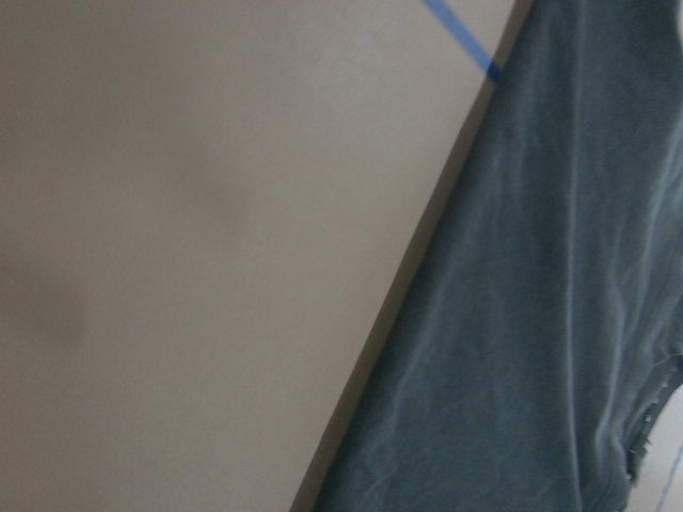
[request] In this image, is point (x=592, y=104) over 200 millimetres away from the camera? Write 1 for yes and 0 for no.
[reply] 1
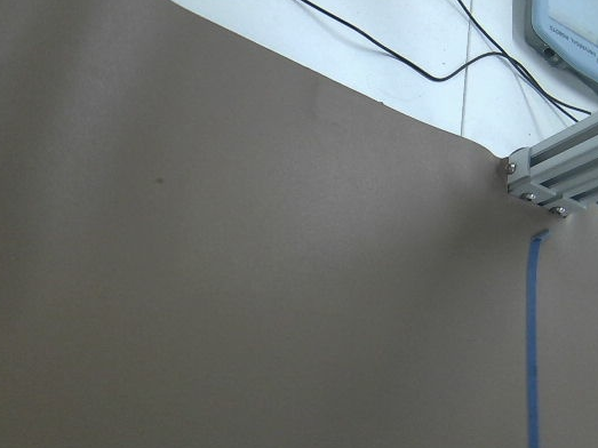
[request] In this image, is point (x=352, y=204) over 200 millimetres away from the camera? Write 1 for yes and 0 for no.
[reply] 1
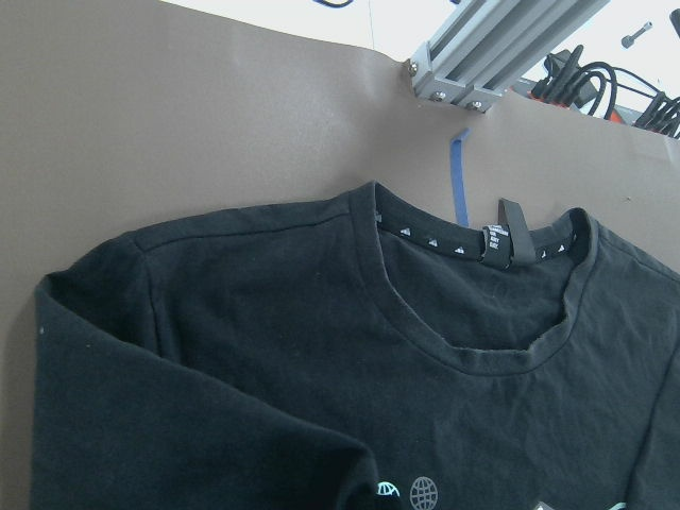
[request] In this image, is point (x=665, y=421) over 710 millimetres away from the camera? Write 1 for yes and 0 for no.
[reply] 0
